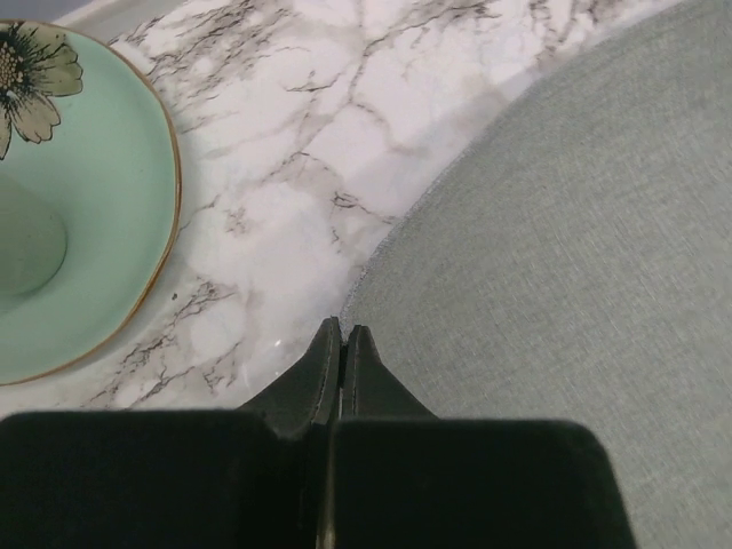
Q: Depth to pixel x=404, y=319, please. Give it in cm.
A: roughly 20.7 cm
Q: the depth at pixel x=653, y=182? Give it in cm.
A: roughly 23.0 cm
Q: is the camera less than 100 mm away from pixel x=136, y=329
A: no
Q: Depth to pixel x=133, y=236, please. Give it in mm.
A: roughly 239 mm
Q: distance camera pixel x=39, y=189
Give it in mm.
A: roughly 246 mm
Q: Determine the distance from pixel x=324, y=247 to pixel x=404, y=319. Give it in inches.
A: roughly 2.7 in
